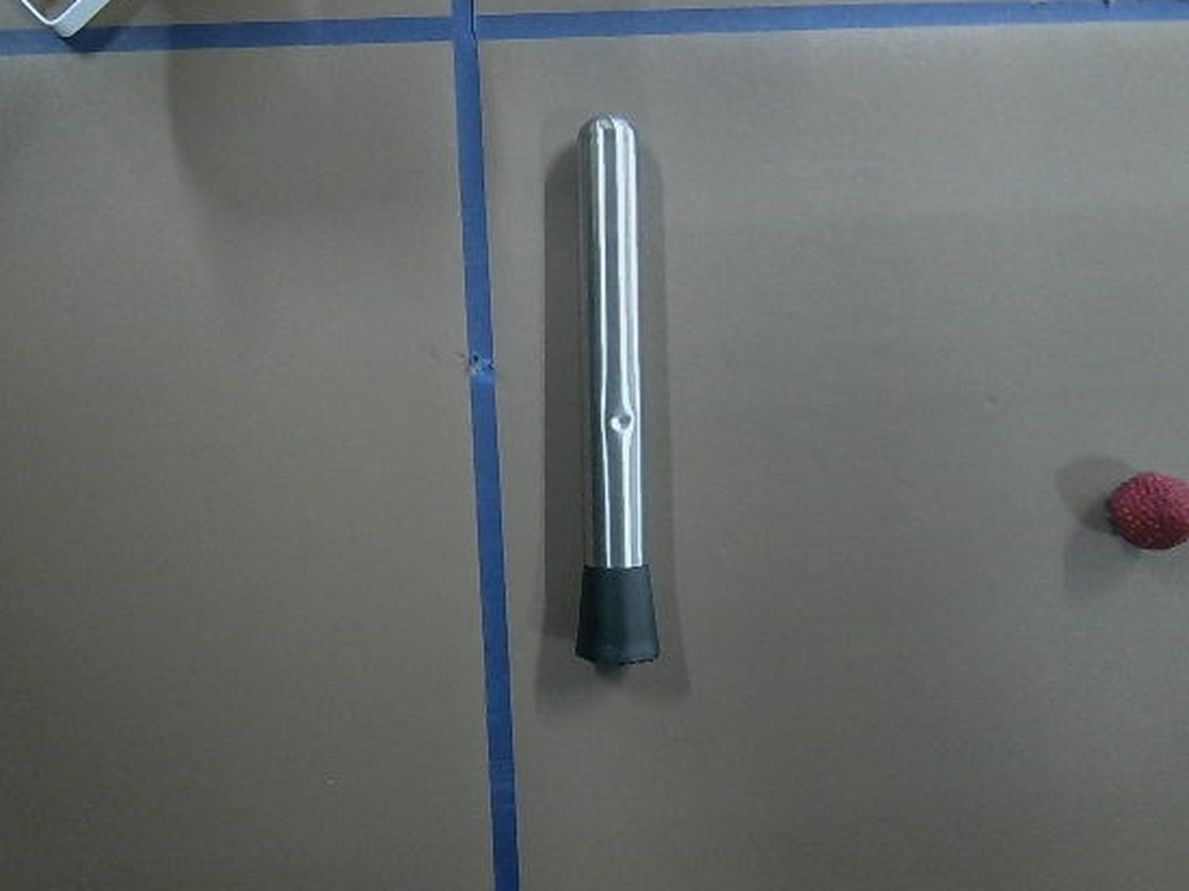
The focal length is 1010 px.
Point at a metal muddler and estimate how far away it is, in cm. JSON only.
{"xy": [615, 604], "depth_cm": 37.5}
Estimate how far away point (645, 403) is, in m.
0.40
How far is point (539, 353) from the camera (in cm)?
39.7
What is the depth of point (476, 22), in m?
0.40
